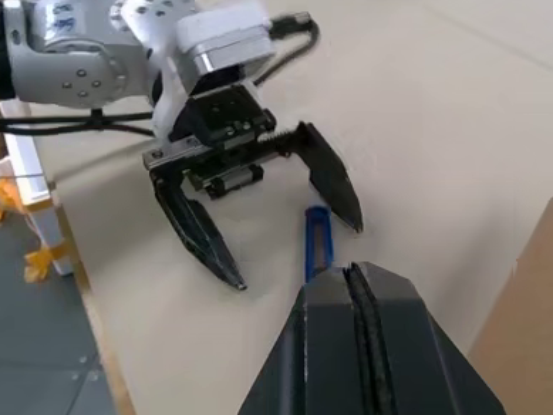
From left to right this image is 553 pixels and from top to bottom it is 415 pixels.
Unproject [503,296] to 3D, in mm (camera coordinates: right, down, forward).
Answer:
(83, 32, 200)

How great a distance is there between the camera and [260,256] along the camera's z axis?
0.318 m

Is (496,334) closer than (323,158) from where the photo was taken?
Yes

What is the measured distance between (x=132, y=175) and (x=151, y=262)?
0.297ft

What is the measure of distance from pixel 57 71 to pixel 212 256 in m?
0.132

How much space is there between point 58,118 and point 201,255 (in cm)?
16.0

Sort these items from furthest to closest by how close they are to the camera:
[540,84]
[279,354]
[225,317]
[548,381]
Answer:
[540,84] → [225,317] → [548,381] → [279,354]

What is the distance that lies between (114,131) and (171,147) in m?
0.142

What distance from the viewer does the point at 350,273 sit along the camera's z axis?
8.6 cm

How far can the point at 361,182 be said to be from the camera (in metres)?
0.361

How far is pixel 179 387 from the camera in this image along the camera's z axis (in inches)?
10.29

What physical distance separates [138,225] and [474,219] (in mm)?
202

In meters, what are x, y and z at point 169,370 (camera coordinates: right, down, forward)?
(-0.051, 0.077, 0.269)

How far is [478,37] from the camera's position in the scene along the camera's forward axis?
1.756 feet

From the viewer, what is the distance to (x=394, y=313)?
7.2 cm

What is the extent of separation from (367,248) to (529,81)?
0.248 metres

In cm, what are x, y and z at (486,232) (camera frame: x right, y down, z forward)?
(12.0, 1.4, 31.4)

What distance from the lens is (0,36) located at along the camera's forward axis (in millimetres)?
312

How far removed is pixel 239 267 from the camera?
12.35 inches

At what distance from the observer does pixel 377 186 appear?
14.00 inches

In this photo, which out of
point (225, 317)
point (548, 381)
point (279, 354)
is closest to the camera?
point (279, 354)

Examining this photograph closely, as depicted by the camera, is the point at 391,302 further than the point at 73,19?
No

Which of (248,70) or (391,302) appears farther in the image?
(248,70)
